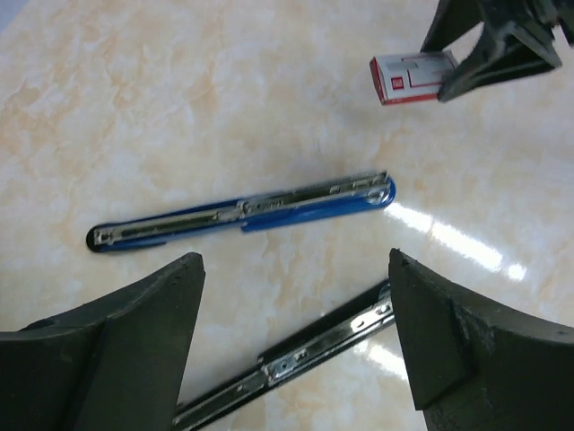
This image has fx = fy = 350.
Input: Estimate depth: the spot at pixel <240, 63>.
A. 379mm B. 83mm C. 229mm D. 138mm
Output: A.
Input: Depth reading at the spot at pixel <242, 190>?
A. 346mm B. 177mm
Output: A.
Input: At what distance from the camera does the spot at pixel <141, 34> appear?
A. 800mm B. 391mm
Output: B.
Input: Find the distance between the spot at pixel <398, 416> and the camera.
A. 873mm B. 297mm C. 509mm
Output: B.
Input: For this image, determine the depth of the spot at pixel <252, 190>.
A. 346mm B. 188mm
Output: A.
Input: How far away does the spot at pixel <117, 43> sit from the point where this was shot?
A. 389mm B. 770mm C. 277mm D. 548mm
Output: A.
